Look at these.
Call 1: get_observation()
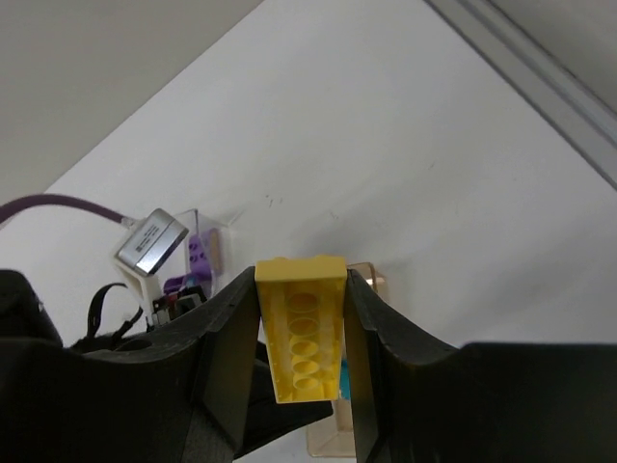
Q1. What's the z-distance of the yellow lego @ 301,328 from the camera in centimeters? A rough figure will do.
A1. 14 cm

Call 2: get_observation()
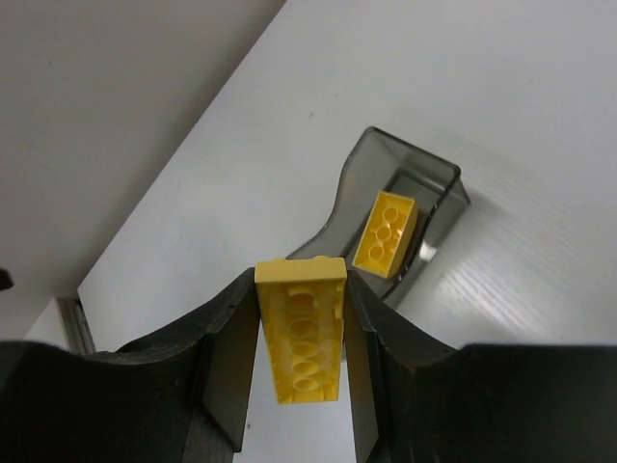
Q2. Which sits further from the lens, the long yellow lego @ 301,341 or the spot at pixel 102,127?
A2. the spot at pixel 102,127

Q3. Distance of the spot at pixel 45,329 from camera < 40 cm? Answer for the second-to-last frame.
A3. yes

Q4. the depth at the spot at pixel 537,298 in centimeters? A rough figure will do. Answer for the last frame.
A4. 25 cm

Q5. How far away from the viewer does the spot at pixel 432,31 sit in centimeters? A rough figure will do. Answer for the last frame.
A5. 34 cm

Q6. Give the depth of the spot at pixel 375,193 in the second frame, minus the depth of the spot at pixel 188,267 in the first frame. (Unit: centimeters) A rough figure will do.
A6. -18 cm

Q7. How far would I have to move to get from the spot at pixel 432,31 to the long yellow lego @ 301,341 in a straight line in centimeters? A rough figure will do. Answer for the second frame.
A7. 31 cm

